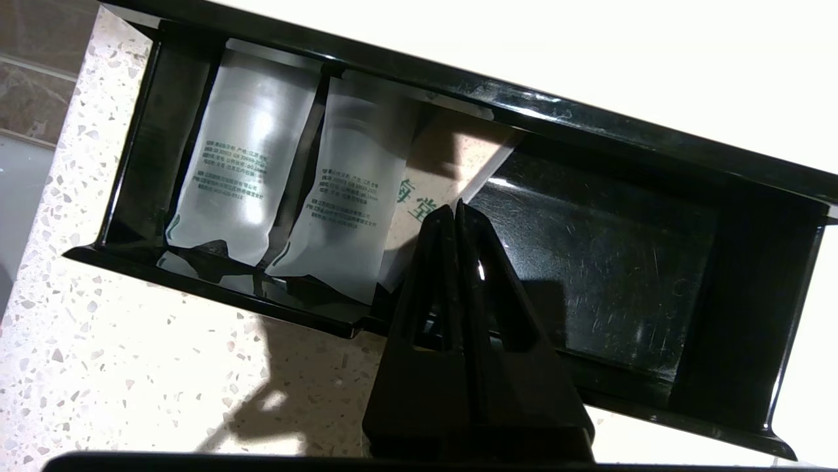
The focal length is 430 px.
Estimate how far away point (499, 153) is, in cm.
15.8
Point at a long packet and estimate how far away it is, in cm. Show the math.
Pixel: (263, 89)
Edge pixels: (195, 143), (288, 172)
Span in pixels = sqrt((288 - 195)^2 + (172 - 143)^2) = 97 px
Physical span: about 3.1 cm
Distance = focal length * physical span / span in pixels = 430 * 3.1 / 97 = 13.7 cm
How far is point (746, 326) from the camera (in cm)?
13.6
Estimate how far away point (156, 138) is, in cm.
13.4
